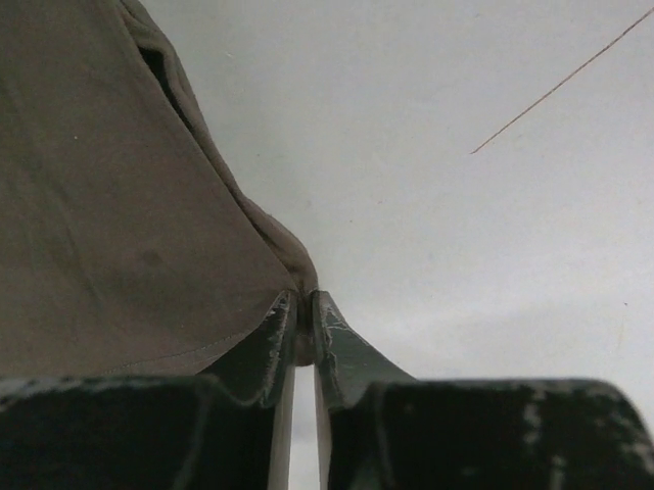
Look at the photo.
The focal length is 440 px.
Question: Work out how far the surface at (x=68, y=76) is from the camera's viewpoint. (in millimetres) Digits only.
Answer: 130

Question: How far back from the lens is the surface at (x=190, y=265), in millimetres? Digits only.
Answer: 151

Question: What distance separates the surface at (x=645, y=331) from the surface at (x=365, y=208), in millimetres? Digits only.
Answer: 89

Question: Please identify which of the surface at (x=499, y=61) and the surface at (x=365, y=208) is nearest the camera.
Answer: surface at (x=499, y=61)

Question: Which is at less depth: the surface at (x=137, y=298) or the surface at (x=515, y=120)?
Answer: surface at (x=515, y=120)

